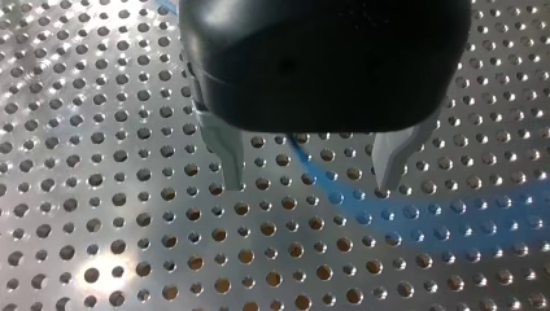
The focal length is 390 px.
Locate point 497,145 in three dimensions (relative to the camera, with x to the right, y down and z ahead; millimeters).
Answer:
(137, -14, 249)

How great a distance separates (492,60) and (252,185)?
7.40 inches

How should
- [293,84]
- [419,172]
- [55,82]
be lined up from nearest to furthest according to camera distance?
[293,84] → [419,172] → [55,82]

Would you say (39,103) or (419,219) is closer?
(419,219)

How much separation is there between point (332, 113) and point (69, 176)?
206 millimetres

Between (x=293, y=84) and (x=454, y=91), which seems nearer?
(x=293, y=84)

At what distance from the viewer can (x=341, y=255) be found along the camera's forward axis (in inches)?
8.81

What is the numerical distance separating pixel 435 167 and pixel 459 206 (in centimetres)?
2.7

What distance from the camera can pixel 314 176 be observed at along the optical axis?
241 millimetres

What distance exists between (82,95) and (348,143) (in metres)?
0.177

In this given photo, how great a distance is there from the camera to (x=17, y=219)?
0.751 ft

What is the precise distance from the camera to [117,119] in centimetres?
25.7

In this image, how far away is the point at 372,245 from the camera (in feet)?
0.740

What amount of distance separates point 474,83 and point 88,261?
0.265m

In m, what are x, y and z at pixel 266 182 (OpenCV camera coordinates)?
(-0.008, 0.009, 0.242)

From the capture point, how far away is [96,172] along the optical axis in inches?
9.45

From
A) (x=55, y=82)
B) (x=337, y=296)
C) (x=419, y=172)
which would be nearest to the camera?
(x=337, y=296)

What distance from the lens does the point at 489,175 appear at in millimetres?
242

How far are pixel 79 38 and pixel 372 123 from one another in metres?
0.259

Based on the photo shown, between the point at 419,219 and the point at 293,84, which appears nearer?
the point at 293,84

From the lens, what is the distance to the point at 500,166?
244mm

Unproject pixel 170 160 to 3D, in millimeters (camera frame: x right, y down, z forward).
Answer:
(-67, -5, 244)

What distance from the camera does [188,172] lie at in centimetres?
24.4
